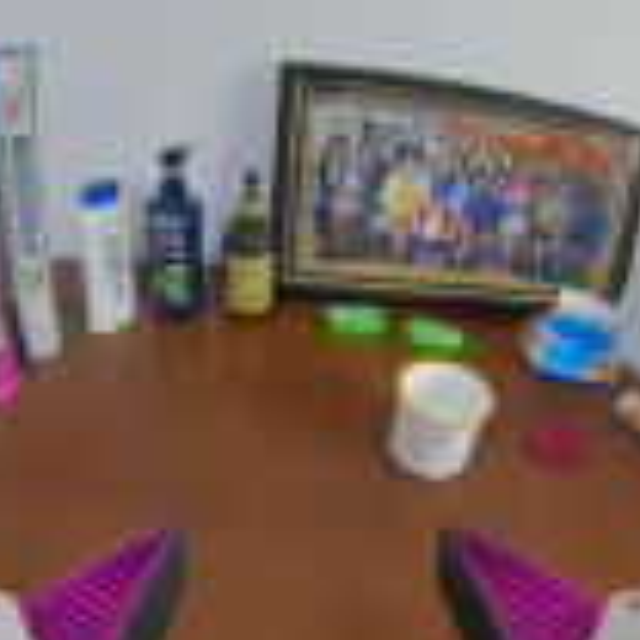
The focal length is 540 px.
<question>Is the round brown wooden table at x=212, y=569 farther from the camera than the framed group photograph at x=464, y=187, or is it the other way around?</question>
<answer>the framed group photograph</answer>
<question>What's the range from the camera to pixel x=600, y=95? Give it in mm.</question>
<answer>approx. 728 mm</answer>
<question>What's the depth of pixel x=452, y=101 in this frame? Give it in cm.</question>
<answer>approx. 70 cm</answer>
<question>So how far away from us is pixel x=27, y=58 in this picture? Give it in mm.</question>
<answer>approx. 454 mm</answer>
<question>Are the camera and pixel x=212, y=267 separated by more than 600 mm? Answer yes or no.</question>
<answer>yes</answer>
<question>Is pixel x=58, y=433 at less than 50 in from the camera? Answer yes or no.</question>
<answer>yes</answer>
